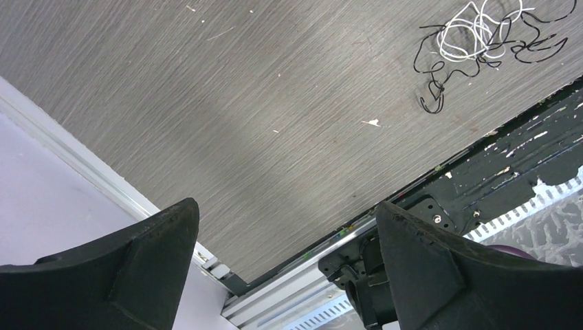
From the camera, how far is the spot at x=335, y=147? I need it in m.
0.382 m

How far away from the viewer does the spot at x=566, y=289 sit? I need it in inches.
1.9 in

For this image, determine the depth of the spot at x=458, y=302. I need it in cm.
7.5 cm

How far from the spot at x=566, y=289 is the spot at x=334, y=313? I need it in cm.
52.0 cm

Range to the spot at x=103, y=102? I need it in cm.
38.0 cm

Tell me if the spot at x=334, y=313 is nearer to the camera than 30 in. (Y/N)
Y

